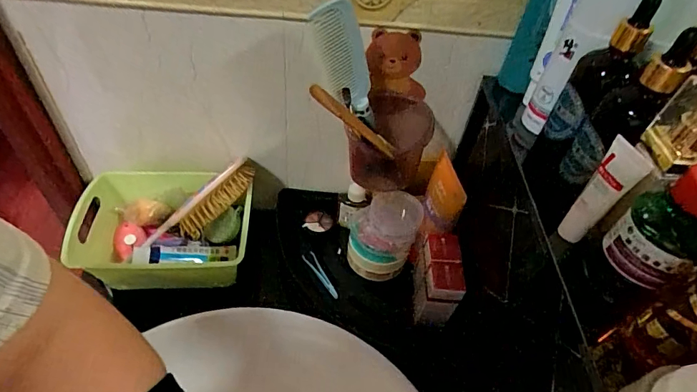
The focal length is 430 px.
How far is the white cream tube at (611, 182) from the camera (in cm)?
27.8
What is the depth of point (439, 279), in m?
0.470
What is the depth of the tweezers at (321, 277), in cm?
53.1
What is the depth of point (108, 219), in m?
0.465
